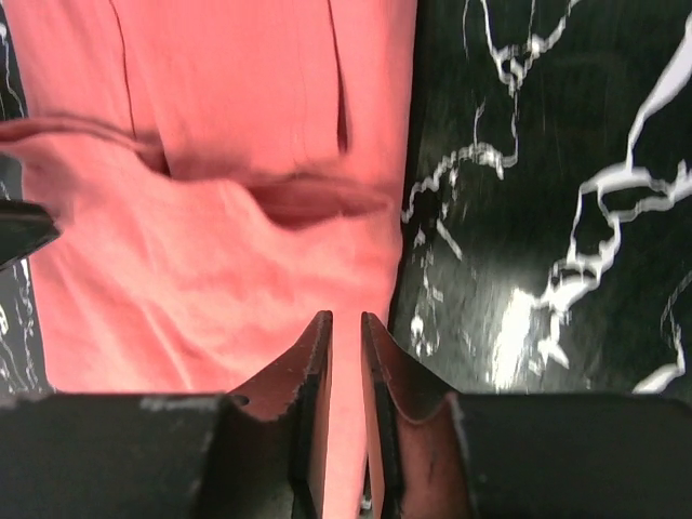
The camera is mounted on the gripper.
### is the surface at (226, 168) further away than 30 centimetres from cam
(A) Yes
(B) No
B

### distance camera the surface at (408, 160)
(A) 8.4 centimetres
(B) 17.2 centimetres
B

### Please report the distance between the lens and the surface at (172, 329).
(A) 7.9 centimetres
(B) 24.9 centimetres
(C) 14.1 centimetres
B

